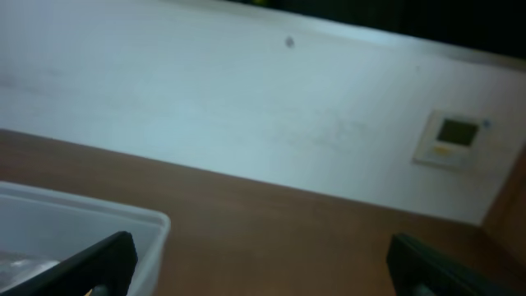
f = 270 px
- how wide the display located at (451, 137) is?
- 5.4 cm
- What is the length of the display located at (451, 137) at its widest or tallest, whichever is longer?
- 7.7 cm
- Could you estimate how far the display located at (451, 137) is from the camera?
- 59.9 cm
